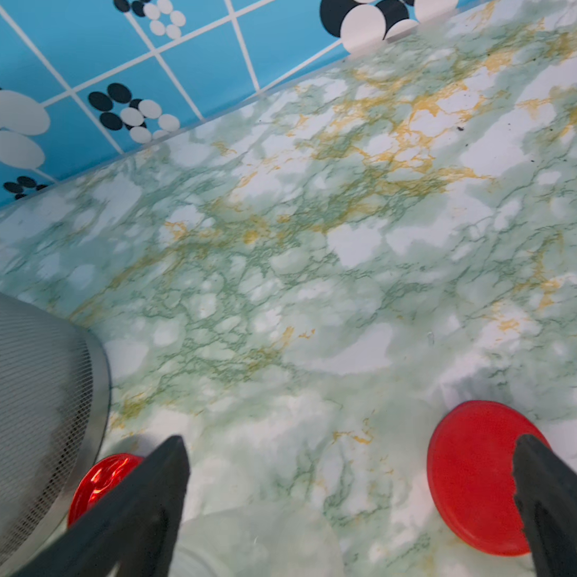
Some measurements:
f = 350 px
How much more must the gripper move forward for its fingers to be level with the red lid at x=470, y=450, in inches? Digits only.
2.9
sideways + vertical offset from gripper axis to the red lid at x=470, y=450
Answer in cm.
right 7.4 / down 9.8
